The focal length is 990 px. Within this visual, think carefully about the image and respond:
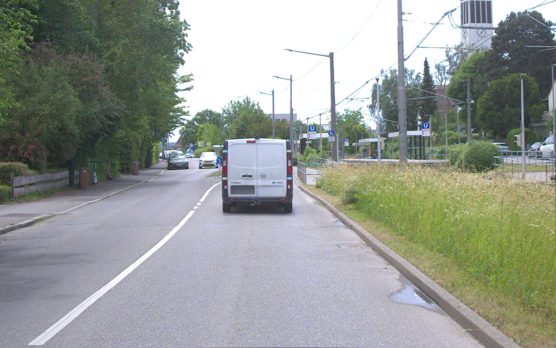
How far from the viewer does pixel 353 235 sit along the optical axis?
18.6m

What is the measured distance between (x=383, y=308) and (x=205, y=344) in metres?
2.49

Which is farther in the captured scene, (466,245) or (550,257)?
(466,245)

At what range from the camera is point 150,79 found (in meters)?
52.0

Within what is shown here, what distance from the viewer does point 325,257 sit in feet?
48.6

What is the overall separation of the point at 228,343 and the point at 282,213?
17276 millimetres

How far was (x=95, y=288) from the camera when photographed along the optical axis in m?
11.3

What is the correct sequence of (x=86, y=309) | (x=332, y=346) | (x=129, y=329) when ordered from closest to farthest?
(x=332, y=346) → (x=129, y=329) → (x=86, y=309)

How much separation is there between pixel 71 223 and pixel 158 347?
52.8ft

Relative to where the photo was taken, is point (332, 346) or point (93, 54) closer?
point (332, 346)

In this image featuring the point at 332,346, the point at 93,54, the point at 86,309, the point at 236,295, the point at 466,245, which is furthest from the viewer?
the point at 93,54

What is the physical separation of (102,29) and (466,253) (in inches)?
1442

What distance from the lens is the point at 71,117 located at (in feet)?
120

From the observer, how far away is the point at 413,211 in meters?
17.8

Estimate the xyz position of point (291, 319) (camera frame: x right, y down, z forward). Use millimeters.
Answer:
(146, 1378, 9249)

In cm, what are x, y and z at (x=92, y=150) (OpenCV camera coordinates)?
(-848, -90, 4592)

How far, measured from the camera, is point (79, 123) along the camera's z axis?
121ft

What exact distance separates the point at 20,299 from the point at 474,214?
678cm

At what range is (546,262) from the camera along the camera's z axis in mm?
9552

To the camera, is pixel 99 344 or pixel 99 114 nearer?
pixel 99 344

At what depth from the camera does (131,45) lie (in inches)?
1960

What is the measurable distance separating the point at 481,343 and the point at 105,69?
33050mm

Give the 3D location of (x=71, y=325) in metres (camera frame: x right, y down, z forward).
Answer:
(-1.83, 1.37, 8.86)
